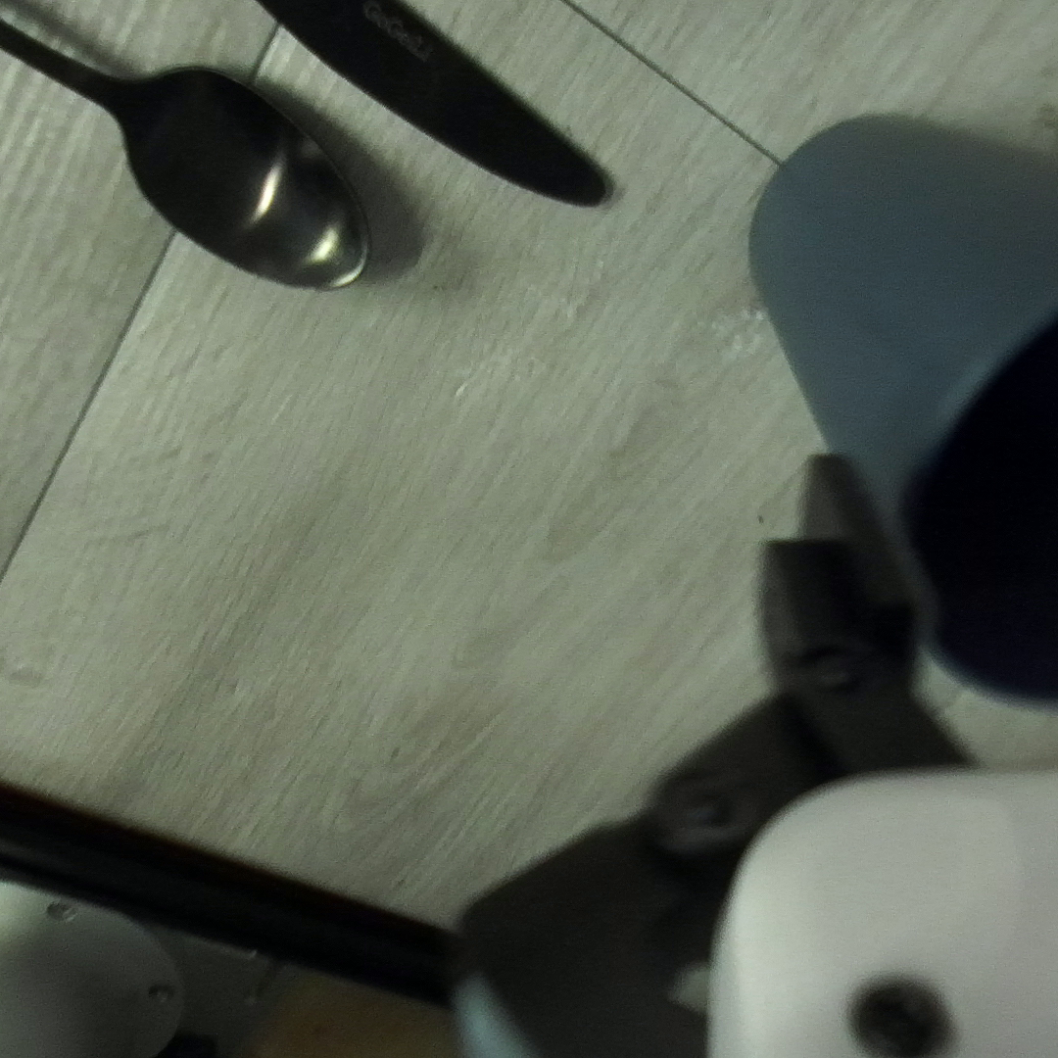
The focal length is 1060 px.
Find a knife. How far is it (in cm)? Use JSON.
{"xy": [456, 101], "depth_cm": 26.0}
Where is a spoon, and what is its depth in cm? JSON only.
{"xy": [233, 170], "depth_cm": 25.2}
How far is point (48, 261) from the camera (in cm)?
27.1
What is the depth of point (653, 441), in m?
0.320
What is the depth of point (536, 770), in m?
0.385
